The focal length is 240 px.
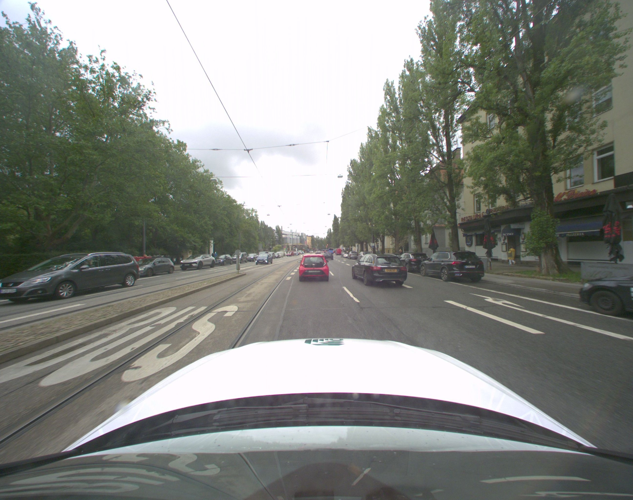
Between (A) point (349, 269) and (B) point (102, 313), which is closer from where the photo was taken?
(B) point (102, 313)

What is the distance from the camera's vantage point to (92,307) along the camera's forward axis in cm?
696

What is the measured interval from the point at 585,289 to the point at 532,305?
1.19 metres

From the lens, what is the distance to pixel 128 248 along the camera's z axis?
102 ft

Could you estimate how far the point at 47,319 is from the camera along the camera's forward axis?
5.27 m

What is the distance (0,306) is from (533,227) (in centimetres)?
2292

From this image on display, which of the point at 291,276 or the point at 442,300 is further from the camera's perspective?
the point at 291,276

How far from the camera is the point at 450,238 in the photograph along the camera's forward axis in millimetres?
21464

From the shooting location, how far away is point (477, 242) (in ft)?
93.0

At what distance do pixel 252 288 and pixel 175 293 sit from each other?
2.89 m

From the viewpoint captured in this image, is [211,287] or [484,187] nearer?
[211,287]

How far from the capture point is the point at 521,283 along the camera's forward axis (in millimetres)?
10923

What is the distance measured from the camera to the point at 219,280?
12227mm

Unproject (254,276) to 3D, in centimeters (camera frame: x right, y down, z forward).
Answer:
(-447, 184, 1600)

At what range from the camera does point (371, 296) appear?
8184mm

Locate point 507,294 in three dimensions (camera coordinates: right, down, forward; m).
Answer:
(6.92, 1.67, 8.80)

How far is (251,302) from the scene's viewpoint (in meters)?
7.30

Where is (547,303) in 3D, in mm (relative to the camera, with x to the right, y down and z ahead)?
(6920, 1653, 7237)

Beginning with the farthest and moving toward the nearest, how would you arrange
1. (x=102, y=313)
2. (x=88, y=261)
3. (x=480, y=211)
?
(x=480, y=211), (x=88, y=261), (x=102, y=313)

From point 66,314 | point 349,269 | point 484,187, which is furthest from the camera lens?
point 349,269

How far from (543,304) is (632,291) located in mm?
1847

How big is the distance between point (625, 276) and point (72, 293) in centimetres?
1700

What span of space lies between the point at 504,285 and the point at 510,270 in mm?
6265
